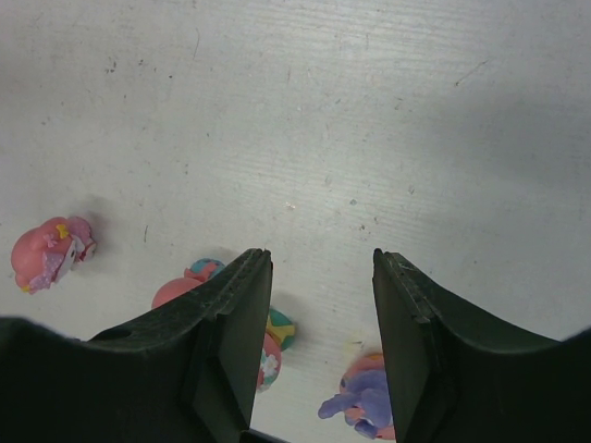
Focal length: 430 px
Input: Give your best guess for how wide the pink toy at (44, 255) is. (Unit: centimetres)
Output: 4.0
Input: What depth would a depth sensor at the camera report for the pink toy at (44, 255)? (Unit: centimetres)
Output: 29.8
